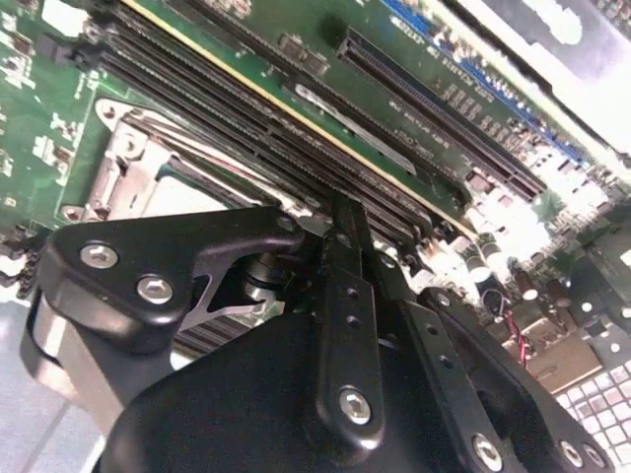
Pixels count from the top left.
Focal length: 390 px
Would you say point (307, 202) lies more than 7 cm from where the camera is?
Yes
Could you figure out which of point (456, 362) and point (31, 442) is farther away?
Point (31, 442)
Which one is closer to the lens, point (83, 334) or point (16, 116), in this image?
Point (83, 334)
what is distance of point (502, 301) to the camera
16.8 cm
